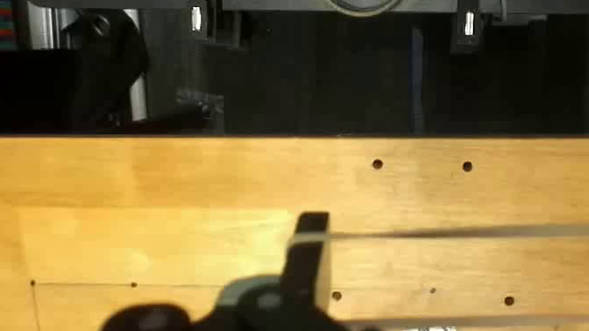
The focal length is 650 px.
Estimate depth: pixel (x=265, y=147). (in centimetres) 60.0 centimetres
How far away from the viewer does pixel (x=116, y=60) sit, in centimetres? 166.6 centimetres
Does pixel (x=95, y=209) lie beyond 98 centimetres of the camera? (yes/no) No
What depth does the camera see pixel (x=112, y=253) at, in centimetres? 65.6 centimetres
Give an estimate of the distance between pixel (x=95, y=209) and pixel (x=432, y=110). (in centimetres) 106.0 centimetres
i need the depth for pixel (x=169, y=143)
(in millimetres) 618 millimetres
